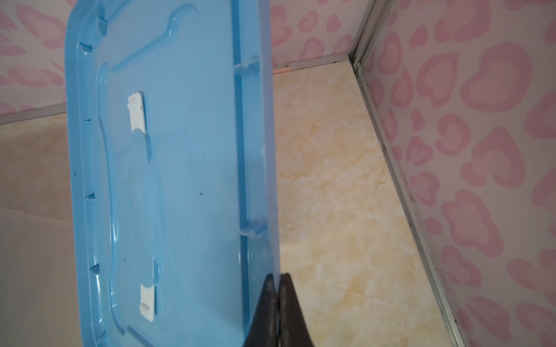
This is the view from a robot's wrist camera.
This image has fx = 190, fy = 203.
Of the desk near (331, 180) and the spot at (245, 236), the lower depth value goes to the spot at (245, 236).
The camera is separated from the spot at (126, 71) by 15.8 cm.
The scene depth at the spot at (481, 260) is 28.3 cm.
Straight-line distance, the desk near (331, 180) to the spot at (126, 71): 31.0 cm.
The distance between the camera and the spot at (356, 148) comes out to 37.2 cm.
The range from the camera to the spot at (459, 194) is 29.8 cm.
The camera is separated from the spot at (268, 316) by 6.7 cm.
